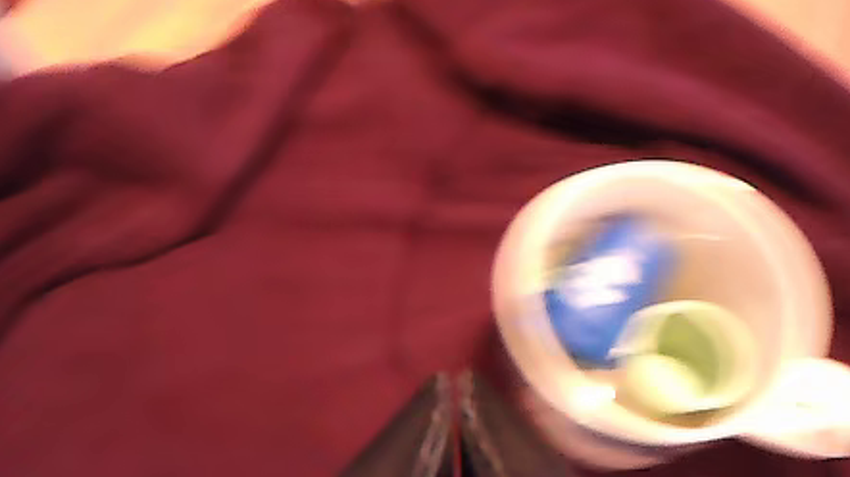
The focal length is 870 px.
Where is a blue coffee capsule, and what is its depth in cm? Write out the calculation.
Location: (614, 274)
Endpoints: (566, 263), (640, 308)
Apparent span = √((640 - 566)² + (308 - 263)²) = 87 px
Actual span ≈ 2.6 cm
Distance from the camera = focal length × actual span / apparent span = 870 × 2.6 / 87 = 26.0 cm
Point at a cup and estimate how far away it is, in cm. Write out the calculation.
Location: (747, 260)
Endpoints: (680, 164), (693, 447)
Apparent span = √((693 - 680)² + (447 - 164)²) = 283 px
Actual span ≈ 8.3 cm
Distance from the camera = focal length × actual span / apparent span = 870 × 8.3 / 283 = 25.5 cm
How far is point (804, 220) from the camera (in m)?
0.319
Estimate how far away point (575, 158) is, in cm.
34.7
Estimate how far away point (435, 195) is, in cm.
33.9
